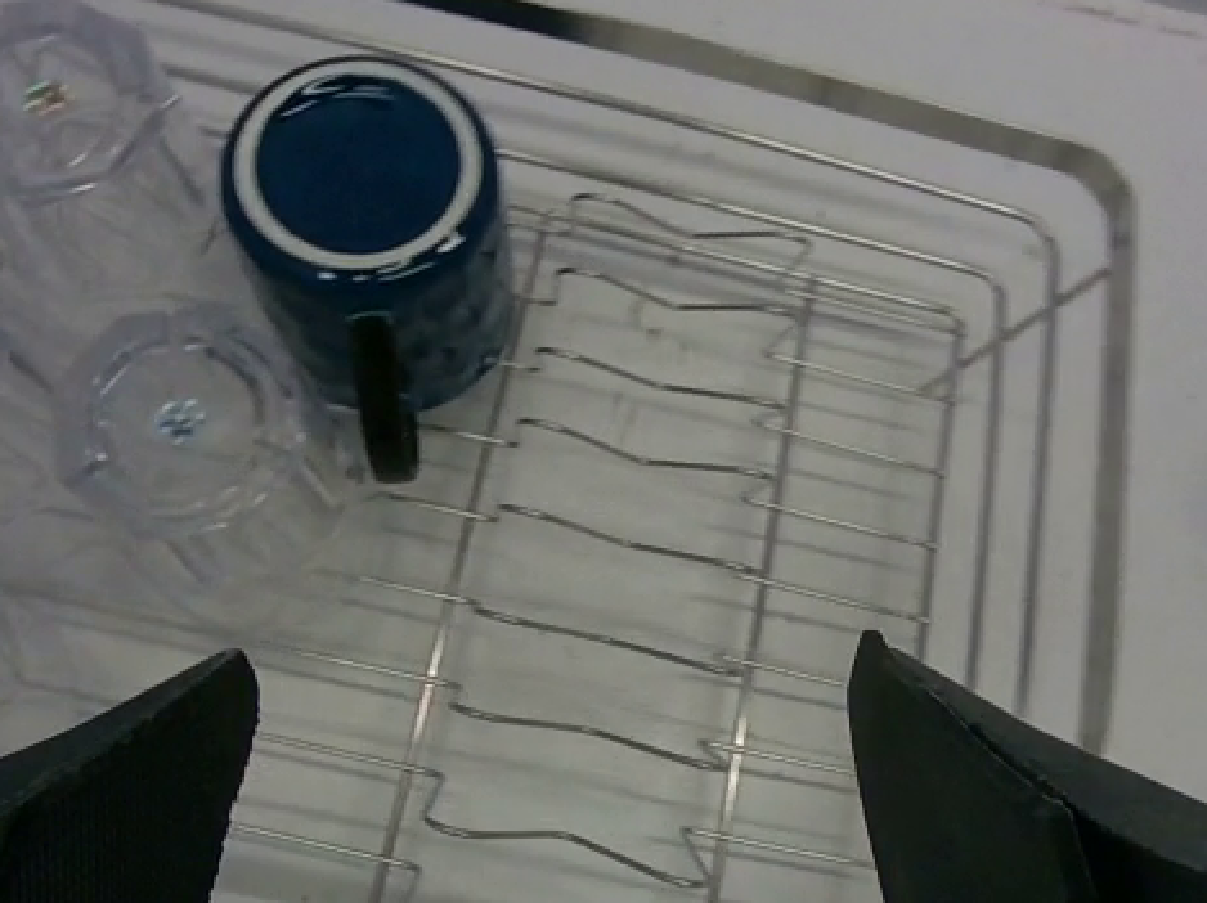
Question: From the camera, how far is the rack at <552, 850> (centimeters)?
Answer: Maybe 35.2 centimeters.

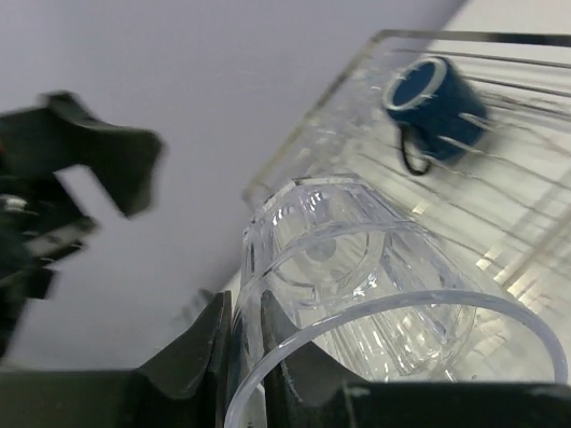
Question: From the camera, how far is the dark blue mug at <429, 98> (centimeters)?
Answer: Maybe 43.2 centimeters.

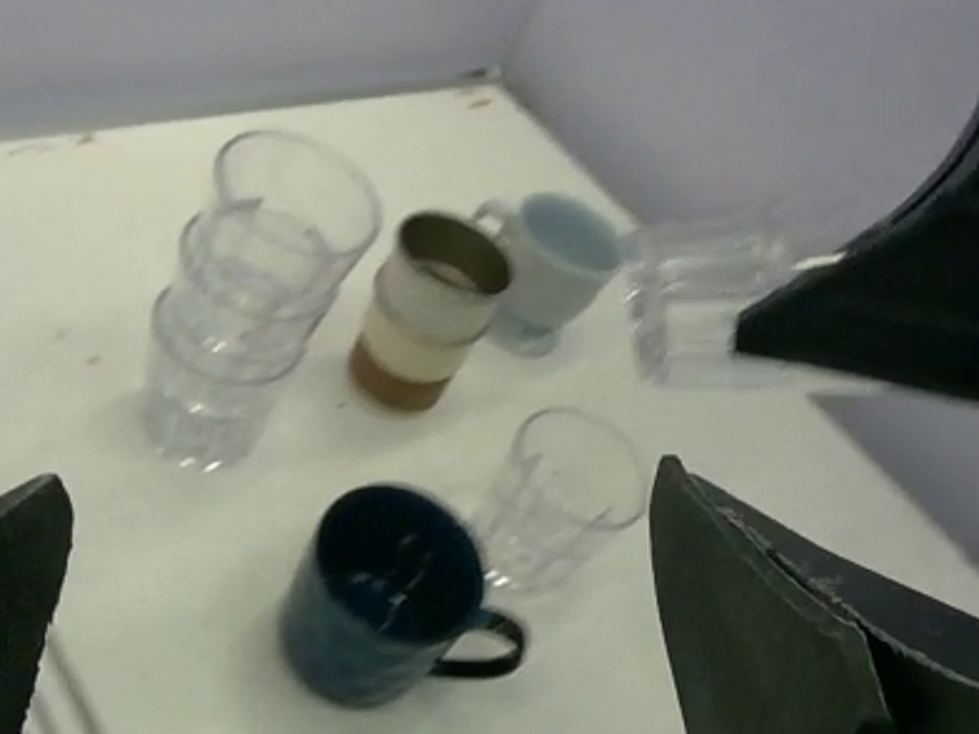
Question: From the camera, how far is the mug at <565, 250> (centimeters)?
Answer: Maybe 71.2 centimeters.

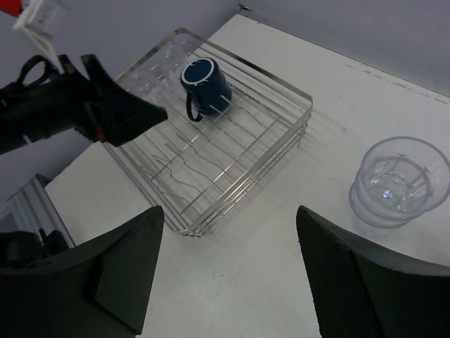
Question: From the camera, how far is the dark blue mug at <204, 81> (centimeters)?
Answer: Maybe 52.4 centimeters.

